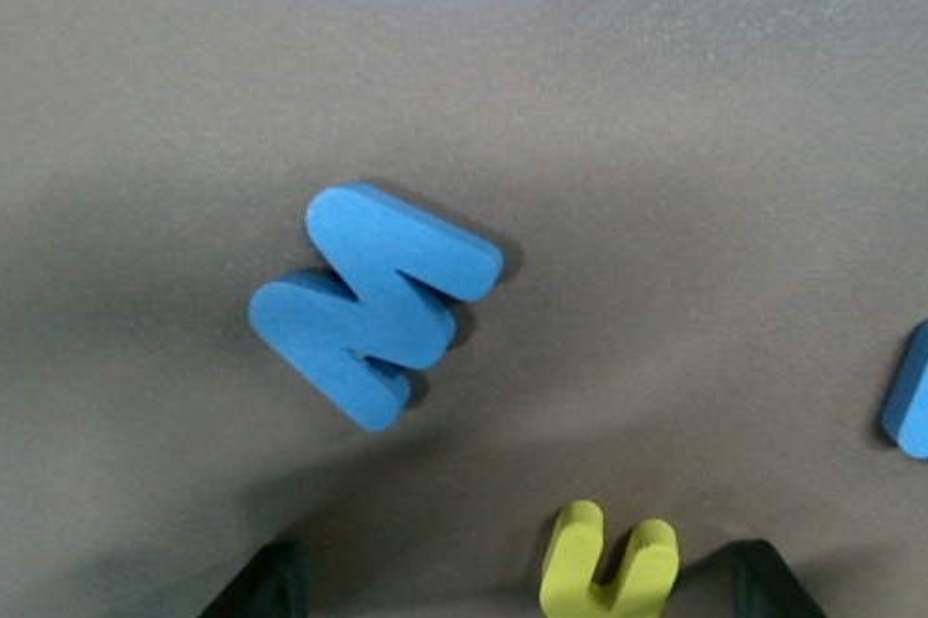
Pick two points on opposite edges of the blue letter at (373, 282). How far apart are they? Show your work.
Physical span ≈ 3.6 cm
Edges: (306, 377), (426, 210)
Span in pixels = √((426 − 306)² + (377 − 210)²) = 206 px
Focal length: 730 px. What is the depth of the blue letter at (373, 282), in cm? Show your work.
Depth = focal length × physical span / span in pixels = 730 × 3.6 / 206 = 12.8 cm
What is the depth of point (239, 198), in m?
0.124
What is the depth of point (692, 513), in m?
0.138
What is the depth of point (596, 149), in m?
0.120
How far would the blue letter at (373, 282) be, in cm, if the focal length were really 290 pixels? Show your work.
Depth = focal length × physical span / span in pixels = 290 × 3.6 / 206 = 5.1 cm
